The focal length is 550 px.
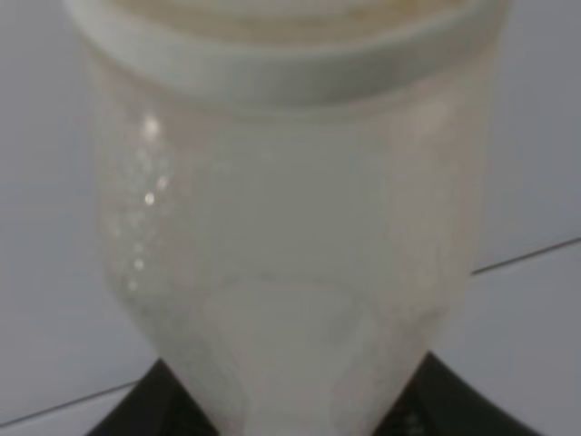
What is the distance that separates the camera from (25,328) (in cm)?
26.1

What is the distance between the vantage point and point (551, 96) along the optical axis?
0.754 ft

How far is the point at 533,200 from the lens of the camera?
255 millimetres

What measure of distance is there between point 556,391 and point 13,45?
0.979 feet

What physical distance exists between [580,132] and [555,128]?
11mm

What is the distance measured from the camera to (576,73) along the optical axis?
22.4cm

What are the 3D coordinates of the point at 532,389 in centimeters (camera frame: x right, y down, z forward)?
(12.6, 9.1, 29.0)

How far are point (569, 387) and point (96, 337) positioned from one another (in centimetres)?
24.3

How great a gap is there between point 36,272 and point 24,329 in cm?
3.3

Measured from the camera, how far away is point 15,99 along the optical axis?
21.0 cm

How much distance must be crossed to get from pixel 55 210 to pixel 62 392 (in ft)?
0.34

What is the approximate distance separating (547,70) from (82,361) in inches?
9.79

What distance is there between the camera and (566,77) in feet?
0.74

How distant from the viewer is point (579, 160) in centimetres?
24.4

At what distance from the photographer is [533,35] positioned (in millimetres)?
218

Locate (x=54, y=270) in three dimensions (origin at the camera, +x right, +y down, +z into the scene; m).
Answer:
(-0.104, 0.025, 0.247)

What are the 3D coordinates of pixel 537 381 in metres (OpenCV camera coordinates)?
(0.129, 0.086, 0.289)

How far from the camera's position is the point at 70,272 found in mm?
249
